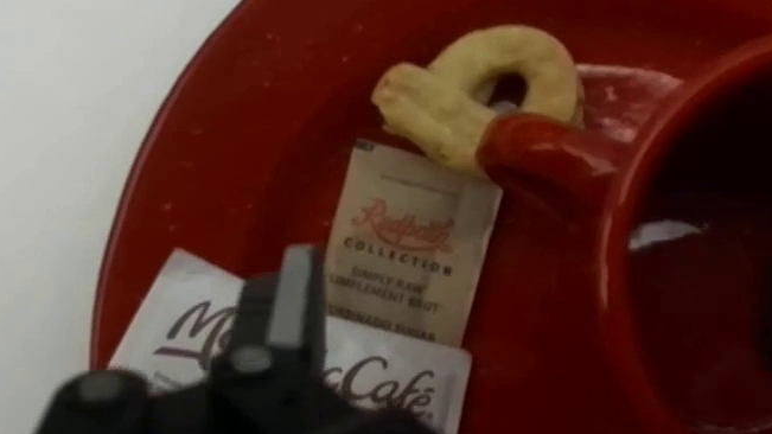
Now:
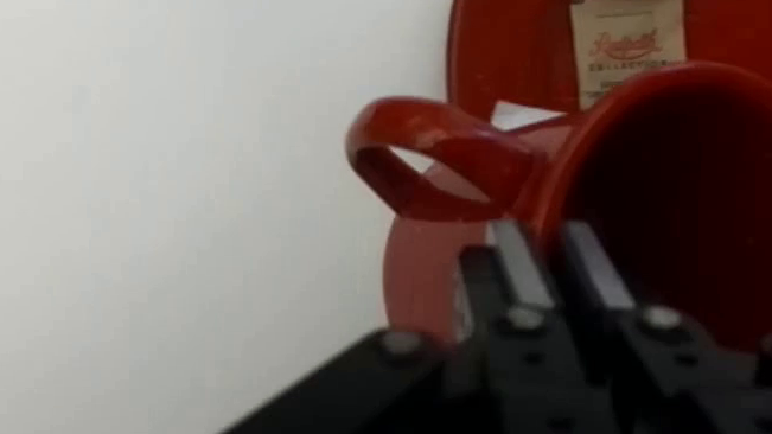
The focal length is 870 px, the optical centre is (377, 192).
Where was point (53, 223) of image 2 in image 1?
out of view
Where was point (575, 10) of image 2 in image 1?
[357, 156]
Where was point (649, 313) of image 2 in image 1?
on the gripper
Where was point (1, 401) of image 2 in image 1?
out of view
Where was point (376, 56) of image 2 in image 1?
[82, 134]
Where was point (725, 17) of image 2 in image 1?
[556, 234]
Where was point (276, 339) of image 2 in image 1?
out of view
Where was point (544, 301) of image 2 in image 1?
on the gripper
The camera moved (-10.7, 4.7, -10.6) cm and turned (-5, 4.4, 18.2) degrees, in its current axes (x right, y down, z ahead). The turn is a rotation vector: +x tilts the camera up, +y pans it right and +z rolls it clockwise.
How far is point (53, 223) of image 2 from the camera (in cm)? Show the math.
In image 1: out of view, so can't triangulate
Depth by eye ≈ 34.9 cm
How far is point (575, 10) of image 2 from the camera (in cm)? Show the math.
In image 1: (357, 156)
Lens distortion: small
Corrected for the turn = (357, 156) rotated by (5, -4.4, -18.2) degrees = (268, 99)
Disparity in x = 268 − 575 = -307 px
Pixels from centre = 268 − 377 = -109 px
Depth = (focal length × move right − pixels from centre × move ahead) ÷ disparity = (870 × (-10.7) − (-109) × (-10.6)) ÷ (-307) = (-9309 − 1155.4) ÷ (-307) = -10464.4 ÷ (-307) = 34.1 cm
